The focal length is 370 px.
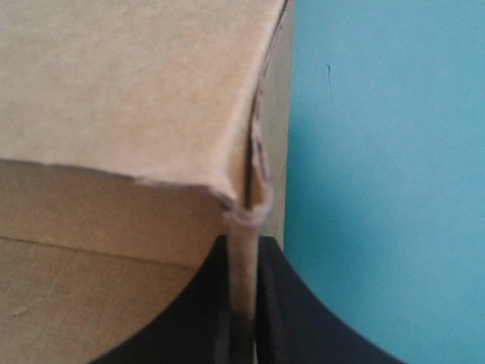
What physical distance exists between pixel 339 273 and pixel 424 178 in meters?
0.076

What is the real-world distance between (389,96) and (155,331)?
203 mm

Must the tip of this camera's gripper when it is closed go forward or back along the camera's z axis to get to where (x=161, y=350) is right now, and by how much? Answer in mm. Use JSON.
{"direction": "back", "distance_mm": 60}

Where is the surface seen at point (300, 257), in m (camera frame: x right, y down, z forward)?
(0.037, 0.058, 0.236)

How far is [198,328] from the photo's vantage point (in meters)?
0.070

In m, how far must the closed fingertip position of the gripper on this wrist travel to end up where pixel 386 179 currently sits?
0.137

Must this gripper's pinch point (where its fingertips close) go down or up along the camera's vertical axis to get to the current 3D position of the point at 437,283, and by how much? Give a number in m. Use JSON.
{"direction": "down", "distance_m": 0.037}

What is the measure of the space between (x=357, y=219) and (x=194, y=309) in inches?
6.77

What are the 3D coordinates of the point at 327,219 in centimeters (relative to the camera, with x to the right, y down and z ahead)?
(5.3, 3.4, 23.3)

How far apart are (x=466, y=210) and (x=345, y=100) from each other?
0.094 m

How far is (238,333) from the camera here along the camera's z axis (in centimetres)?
9.2

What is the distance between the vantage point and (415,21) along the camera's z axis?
22.5 cm

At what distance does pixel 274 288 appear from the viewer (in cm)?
8.7

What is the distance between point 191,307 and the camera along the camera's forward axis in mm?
78

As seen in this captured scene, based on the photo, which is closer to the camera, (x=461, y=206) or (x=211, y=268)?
(x=211, y=268)

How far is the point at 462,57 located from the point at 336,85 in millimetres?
72

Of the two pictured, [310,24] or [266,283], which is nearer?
[266,283]

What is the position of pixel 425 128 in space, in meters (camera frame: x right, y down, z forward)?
(0.108, -0.021, 0.223)

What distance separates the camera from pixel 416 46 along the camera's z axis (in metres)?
0.225

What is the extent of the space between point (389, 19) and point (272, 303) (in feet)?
0.676

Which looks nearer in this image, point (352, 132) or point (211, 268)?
point (211, 268)

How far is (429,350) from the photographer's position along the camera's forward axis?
218mm

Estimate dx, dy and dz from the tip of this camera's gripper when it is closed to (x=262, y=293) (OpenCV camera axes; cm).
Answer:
(0.4, -0.2, -3.4)

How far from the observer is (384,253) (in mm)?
225

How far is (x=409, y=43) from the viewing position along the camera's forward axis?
226 mm
